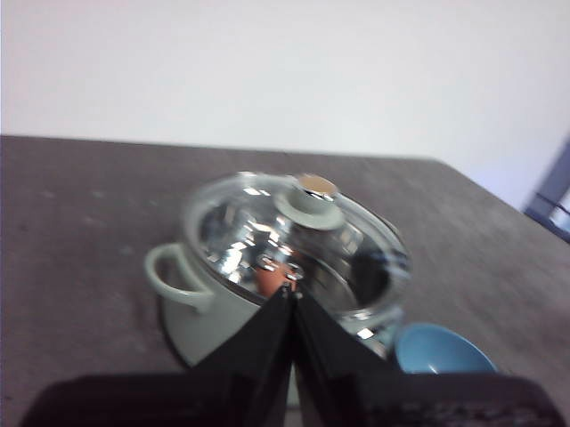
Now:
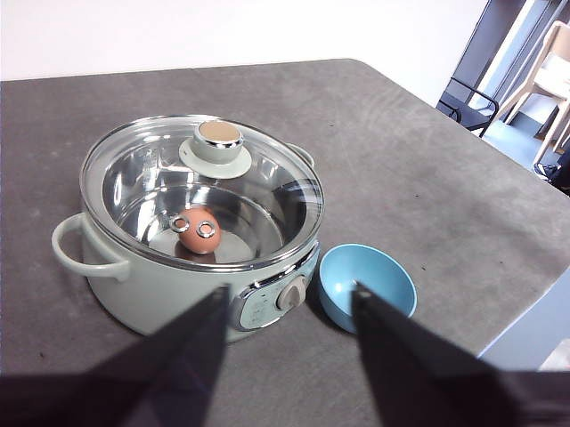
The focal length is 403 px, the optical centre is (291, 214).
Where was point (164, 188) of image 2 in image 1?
[250, 241]
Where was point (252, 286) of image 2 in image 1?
hidden
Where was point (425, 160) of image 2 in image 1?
[512, 261]
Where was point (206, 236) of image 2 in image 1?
hidden
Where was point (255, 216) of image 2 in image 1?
[330, 281]
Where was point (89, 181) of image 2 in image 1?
[190, 217]
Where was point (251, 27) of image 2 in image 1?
[342, 119]
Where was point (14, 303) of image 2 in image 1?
[91, 327]
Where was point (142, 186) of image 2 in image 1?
[232, 236]
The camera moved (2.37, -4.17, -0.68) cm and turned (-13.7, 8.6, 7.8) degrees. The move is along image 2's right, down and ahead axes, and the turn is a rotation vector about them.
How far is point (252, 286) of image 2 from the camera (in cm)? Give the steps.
Match in image 1: hidden, so can't triangulate
Estimated depth ~ 35.2 cm
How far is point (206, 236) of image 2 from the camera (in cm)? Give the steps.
Match in image 1: hidden, so can't triangulate
Estimated depth ~ 43.5 cm
